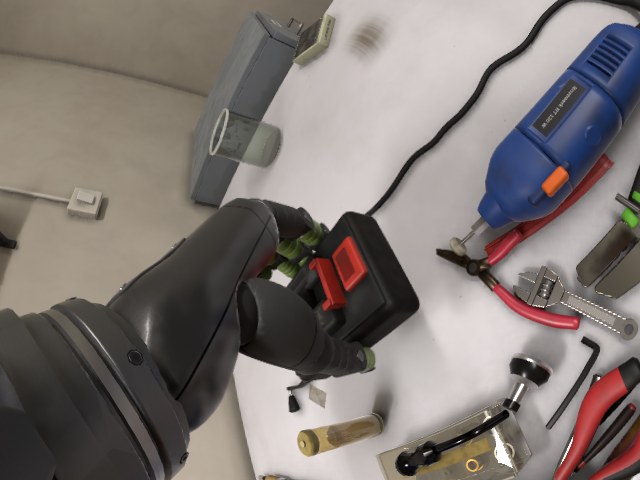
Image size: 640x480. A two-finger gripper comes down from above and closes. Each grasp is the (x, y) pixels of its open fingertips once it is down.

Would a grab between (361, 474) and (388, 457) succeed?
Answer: No

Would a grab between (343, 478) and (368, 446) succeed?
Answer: No

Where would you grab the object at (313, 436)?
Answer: [[327, 412], [341, 460]]

